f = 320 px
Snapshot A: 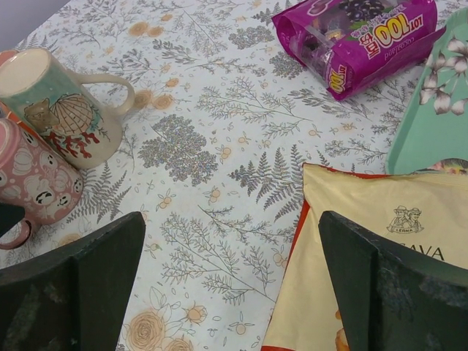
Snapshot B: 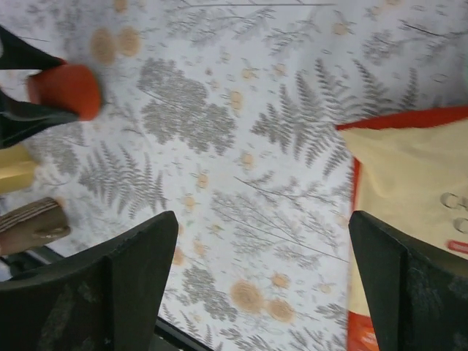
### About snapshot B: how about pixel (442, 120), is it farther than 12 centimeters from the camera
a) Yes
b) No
a

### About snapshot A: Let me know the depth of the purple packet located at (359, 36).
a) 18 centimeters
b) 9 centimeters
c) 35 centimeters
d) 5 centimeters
c

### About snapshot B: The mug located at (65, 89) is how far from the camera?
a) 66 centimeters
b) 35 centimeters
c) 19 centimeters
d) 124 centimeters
b

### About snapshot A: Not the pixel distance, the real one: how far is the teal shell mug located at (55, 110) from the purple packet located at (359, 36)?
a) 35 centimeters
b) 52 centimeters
a

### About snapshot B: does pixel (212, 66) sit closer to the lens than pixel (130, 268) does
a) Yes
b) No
b

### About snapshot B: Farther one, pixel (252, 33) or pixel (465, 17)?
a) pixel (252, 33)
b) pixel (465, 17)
a

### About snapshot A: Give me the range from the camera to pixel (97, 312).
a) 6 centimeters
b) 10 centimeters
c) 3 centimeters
b

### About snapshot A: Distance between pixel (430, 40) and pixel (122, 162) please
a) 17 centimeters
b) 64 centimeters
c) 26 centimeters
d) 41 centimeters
d

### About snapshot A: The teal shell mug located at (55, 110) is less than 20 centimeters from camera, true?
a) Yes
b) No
b

